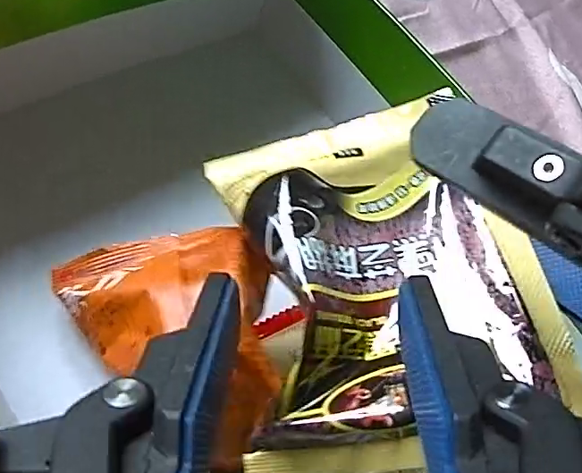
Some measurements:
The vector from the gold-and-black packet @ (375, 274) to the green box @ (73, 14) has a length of 15.3 centimetres.
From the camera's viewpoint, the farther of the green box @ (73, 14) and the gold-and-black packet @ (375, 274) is the green box.
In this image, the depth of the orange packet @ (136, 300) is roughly 15.7 centimetres.
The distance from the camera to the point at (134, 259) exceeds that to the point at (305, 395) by 3.2 centimetres.
